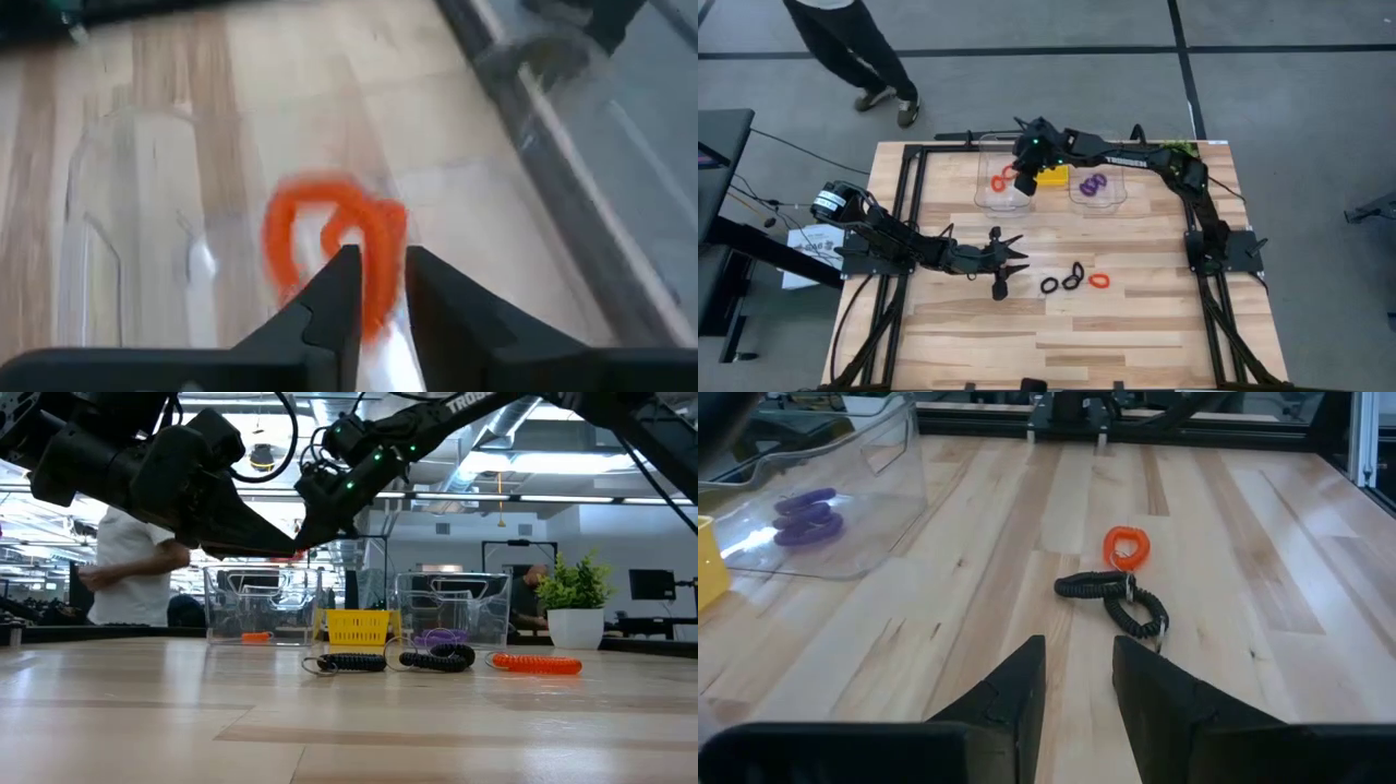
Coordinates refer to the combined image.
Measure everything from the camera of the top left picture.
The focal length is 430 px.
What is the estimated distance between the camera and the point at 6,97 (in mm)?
319

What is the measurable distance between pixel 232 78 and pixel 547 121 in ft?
0.772

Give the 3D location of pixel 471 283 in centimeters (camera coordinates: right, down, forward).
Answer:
(2.4, 1.7, 8.3)

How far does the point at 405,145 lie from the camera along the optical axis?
0.305 meters

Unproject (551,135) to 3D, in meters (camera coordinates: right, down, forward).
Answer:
(0.138, -0.041, 0.292)

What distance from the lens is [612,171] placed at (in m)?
0.287

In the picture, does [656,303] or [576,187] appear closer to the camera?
[656,303]

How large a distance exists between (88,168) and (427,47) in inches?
10.67

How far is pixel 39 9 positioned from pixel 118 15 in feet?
0.183

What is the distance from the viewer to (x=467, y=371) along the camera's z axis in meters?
0.067

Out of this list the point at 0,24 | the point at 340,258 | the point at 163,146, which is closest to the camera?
the point at 340,258

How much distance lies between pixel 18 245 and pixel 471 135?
0.310 meters

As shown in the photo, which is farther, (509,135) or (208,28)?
(208,28)

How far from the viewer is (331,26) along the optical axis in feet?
1.176

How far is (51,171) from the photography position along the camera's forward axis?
11.41 inches

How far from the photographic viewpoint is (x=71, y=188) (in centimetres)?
28.4

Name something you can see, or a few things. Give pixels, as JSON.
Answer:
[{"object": "orange-red spring keychain", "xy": [330, 248]}]

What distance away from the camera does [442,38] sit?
0.352 m
